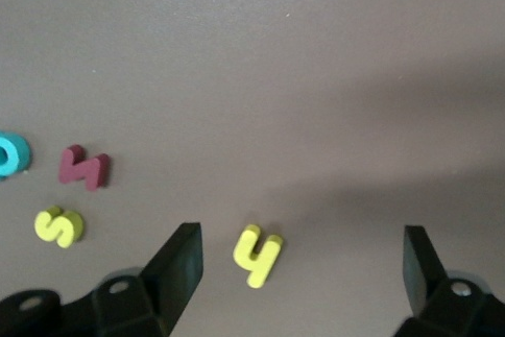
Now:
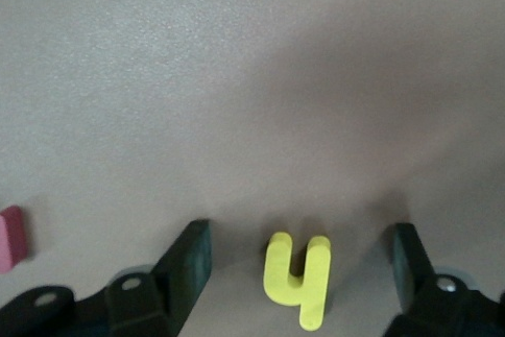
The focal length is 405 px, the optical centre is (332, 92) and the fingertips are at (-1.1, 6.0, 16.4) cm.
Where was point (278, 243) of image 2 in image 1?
[249, 231]
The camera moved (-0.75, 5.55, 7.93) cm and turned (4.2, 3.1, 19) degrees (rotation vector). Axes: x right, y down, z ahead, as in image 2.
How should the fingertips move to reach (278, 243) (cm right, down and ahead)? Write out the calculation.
Same point in image 1: (249, 231)
Lens distortion: small
Without the rotation = (249, 231) rotated by (-4.2, -3.1, -19) degrees = (280, 290)
Shift in y = 290 − 243 = 47 px
Pixels from centre = 290 − 92 = 198 px
Depth = (focal length × move down − pixels from centre × move ahead) / shift = (405 × 5.55 − 198 × 7.93) / 47 = (2247.75 − 1570.14) / 47 = 677.61 / 47 = 14.4 cm
Right of the camera = (x − centre x) × depth / focal length = (278 − 332) × 14.4 / 405 = -1.9 cm
Down from the camera = (y − centre y) × depth / focal length = (243 − 92) × 14.4 / 405 = 5.4 cm
From the fingertips = (right, down, depth) − fingertips = (-1.9, 5.4, 14.4) − (-1.1, 6.0, 16.4) = (-0.8, -0.6, -2.0) cm
Would closing now pinch that exact spot? yes
